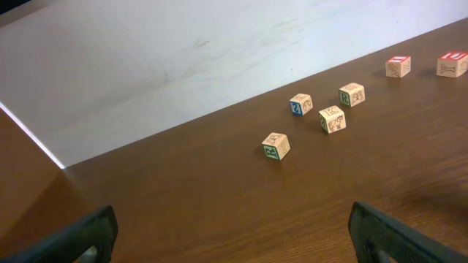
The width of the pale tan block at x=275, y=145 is four centimetres.
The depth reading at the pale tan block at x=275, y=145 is thirty-seven centimetres.
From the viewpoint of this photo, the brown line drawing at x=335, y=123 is thirty-eight centimetres away.
